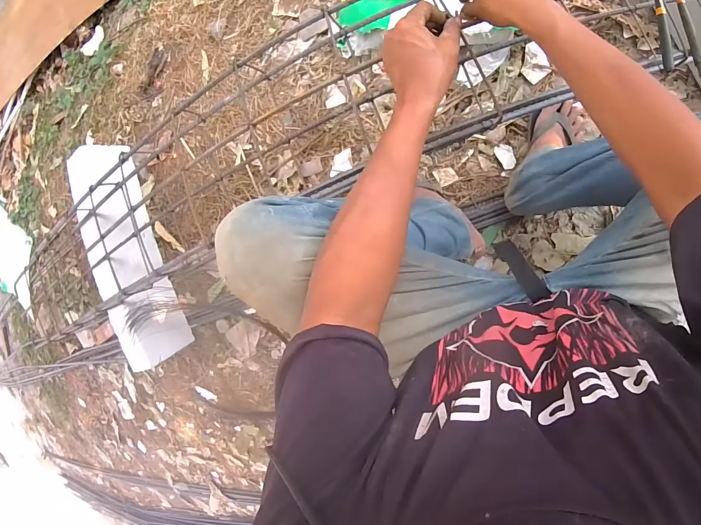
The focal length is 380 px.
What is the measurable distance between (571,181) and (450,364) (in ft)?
1.296

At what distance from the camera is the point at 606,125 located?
258mm

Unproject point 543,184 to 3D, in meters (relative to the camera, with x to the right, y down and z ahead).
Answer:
(0.311, -0.126, 0.554)

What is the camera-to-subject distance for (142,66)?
867 mm

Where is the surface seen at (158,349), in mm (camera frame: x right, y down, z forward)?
(-498, 222, 869)

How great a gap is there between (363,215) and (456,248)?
32.0cm

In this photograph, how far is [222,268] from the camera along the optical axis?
0.406 m

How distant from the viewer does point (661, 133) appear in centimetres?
20.4

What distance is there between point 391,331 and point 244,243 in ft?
0.623

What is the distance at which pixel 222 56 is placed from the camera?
0.789 metres

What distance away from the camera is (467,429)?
21.4cm

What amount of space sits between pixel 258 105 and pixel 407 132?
562 mm

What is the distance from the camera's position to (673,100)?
0.192 meters

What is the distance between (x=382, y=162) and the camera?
1.200ft

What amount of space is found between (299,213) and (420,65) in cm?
20.1

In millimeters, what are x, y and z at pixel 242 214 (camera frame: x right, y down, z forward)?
(-115, -47, 389)

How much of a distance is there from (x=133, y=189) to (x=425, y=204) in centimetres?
85.6

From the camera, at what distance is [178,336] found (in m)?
0.915
